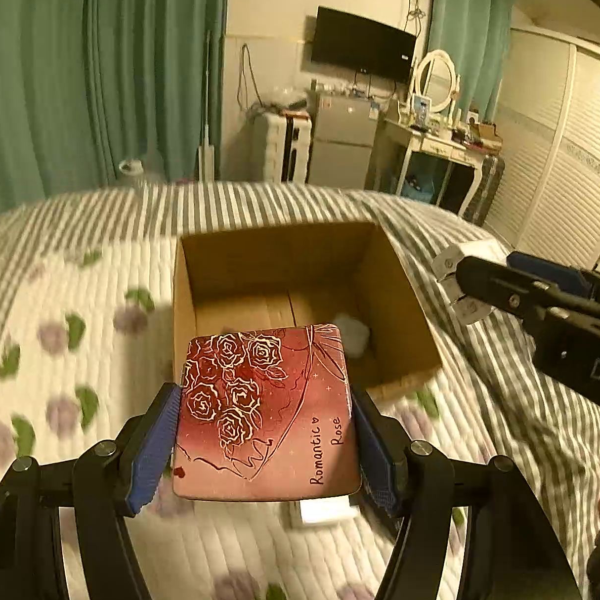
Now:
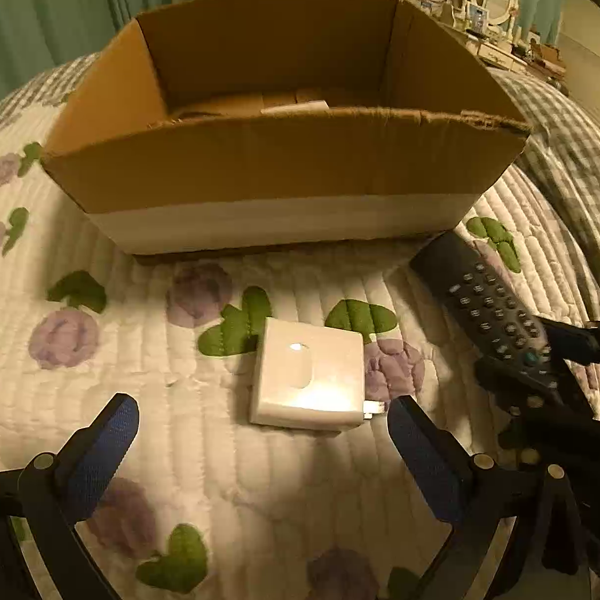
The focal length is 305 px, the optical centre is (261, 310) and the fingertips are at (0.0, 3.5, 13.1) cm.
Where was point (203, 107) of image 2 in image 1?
[221, 307]
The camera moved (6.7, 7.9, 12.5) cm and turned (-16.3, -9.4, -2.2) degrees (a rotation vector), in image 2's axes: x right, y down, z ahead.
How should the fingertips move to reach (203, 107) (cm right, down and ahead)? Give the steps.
Match in image 1: (221, 307)
Lens distortion: too large to triangulate
Depth: about 23.3 cm
Right of the camera: about -5.4 cm
Down from the camera: about -18.9 cm
Offset = (right, down, depth) - fingertips = (-5.4, -18.9, 23.3) - (0.0, 3.5, 13.1) = (-5.4, -22.4, 10.2) cm
Between the fingers? no
